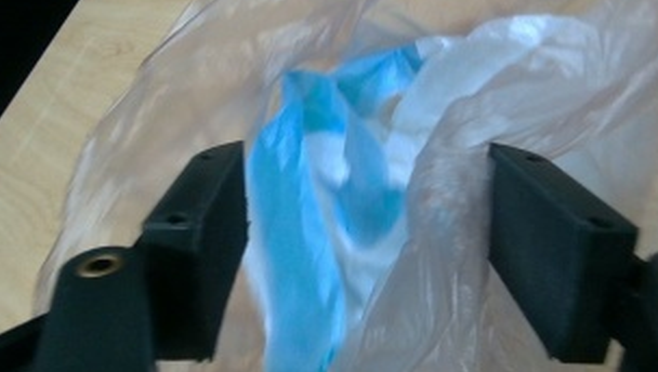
> Can you tell how far point (74, 184) is from the camera? Reply in plain English.
In camera coordinates, point (74, 184) has a depth of 0.370 m.
> If you measured from the camera, would point (453, 191) or point (174, 256) be closer? Reply in plain English.
Of the two, point (453, 191) and point (174, 256), the one nearest the camera is point (174, 256).
> Does the camera see point (189, 323) at a greater distance than point (18, 52)? Reply YES or NO.
NO
> Given point (585, 228) and point (14, 16), return the one closer to the camera. Reply in plain English.
Out of point (585, 228) and point (14, 16), closest to the camera is point (585, 228).
> Let me check the distance from point (453, 191) to point (174, 256). Reply in plain English.
The real-world distance between point (453, 191) and point (174, 256) is approximately 0.069 m.
